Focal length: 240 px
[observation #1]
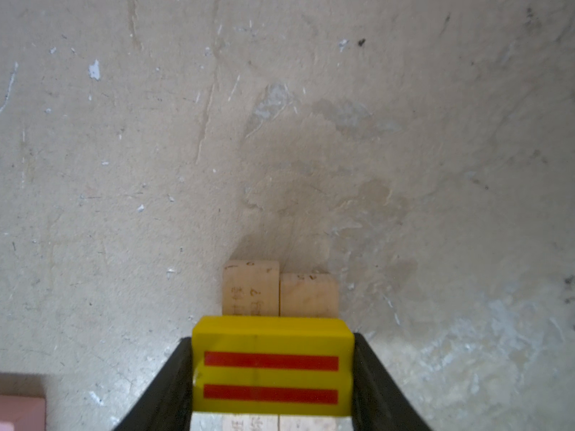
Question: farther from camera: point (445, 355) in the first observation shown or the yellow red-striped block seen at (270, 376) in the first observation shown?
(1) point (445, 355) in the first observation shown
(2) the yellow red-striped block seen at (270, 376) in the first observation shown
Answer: 1

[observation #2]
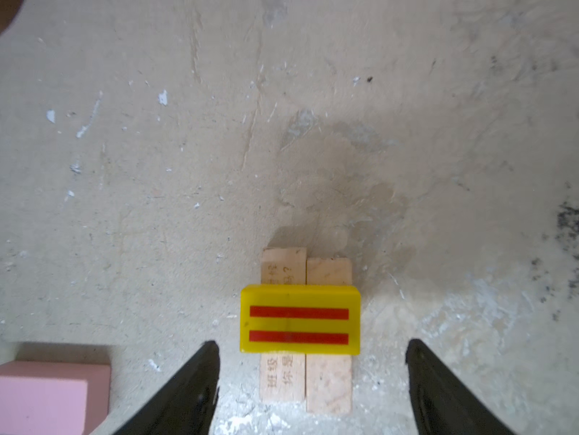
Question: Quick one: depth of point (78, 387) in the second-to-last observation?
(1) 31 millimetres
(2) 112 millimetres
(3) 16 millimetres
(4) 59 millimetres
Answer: 2

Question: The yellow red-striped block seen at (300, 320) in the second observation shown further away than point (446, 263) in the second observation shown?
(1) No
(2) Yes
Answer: 1

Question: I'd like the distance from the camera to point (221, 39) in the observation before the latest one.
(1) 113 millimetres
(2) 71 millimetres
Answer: 1

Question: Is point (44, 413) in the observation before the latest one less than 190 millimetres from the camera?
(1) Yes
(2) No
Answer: 1

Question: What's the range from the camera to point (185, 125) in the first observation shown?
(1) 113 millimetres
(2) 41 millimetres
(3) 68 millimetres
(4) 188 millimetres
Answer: 1

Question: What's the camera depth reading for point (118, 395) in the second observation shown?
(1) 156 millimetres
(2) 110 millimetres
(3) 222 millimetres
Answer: 1

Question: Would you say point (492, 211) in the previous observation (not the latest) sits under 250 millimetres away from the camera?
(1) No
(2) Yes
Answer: 2

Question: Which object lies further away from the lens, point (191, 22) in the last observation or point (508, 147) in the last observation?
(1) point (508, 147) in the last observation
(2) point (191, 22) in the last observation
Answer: 2

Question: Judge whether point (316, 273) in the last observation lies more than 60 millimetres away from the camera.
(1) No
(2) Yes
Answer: 2

